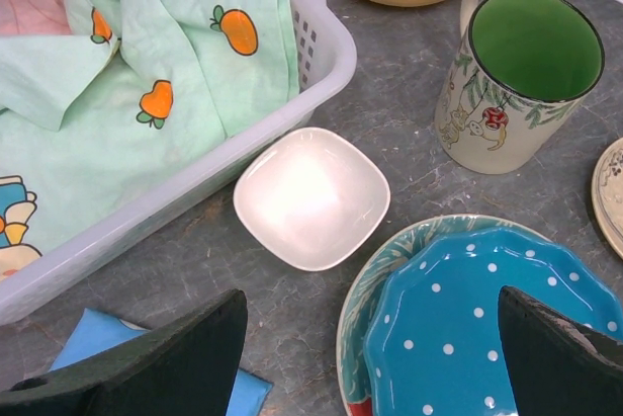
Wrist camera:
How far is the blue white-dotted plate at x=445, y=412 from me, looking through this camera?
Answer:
The scene depth at the blue white-dotted plate is 30.5cm.
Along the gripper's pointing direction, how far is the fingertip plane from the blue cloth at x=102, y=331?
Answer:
Projected onto the approach axis, the distance from the fingertips to the blue cloth comes to 6.9cm.
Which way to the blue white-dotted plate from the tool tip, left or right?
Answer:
Relative to the gripper, the blue white-dotted plate is on the right.
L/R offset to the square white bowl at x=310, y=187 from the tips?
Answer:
Relative to the jaws, the side-to-side position of the square white bowl is 4.9cm to the left.
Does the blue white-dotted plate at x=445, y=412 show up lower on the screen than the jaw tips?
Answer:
Yes.
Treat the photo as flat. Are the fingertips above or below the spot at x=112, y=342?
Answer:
The fingertips appear above the spot at x=112, y=342 in the photo.
